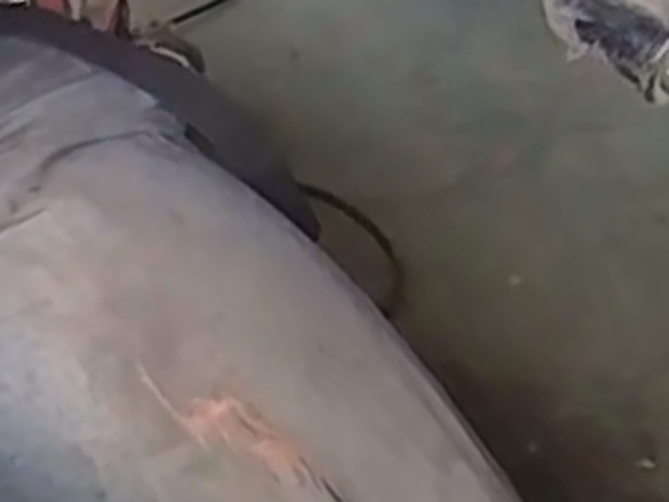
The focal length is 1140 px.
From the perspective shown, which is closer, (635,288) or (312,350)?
(312,350)

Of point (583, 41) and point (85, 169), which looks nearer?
point (583, 41)

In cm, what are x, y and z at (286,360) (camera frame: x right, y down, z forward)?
(-1.7, 3.7, 38.9)

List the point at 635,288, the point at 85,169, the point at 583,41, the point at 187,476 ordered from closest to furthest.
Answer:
the point at 583,41, the point at 187,476, the point at 85,169, the point at 635,288

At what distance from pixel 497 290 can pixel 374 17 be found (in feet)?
1.623

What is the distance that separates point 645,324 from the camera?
84.9cm

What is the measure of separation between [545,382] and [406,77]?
0.474 meters

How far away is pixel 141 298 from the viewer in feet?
1.280

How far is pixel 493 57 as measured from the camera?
1188 mm

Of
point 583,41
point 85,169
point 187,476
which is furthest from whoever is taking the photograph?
point 85,169

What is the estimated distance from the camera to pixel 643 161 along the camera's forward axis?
3.370 ft

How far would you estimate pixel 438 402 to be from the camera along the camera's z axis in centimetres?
42.0

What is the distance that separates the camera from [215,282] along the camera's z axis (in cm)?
39.9

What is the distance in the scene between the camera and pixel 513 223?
37.03 inches

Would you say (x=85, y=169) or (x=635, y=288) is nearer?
(x=85, y=169)

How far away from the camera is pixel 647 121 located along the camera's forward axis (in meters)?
1.073

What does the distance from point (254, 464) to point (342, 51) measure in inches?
34.68

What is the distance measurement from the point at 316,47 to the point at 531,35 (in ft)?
0.744

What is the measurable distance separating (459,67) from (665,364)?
468mm

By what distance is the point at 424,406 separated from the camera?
1.353 ft

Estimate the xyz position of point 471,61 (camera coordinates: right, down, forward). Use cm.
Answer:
(14.1, -19.6, 118.5)

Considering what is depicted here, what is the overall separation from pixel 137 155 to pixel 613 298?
1.771 ft

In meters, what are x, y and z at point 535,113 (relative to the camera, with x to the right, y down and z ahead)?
(0.187, -0.128, 1.067)
